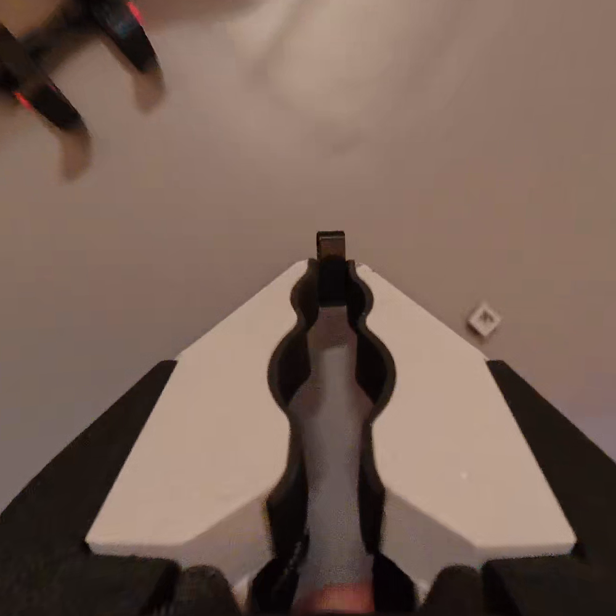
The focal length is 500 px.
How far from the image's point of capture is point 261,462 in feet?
0.243

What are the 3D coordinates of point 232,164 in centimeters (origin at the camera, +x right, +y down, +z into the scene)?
(-2.5, -5.0, 17.5)

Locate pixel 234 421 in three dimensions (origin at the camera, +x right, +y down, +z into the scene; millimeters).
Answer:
(-12, 18, 82)

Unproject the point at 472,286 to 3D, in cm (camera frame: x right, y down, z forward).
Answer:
(5.9, -0.7, 17.1)

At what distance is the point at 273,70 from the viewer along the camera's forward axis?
0.573ft

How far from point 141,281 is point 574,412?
158 mm

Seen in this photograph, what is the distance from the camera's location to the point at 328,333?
0.173 meters

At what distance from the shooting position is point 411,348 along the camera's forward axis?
97 mm

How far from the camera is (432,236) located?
0.564 feet

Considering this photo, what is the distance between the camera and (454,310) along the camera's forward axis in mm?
171

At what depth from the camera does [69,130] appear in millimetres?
177

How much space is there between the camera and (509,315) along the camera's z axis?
0.560 feet

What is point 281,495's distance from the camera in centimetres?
7.0
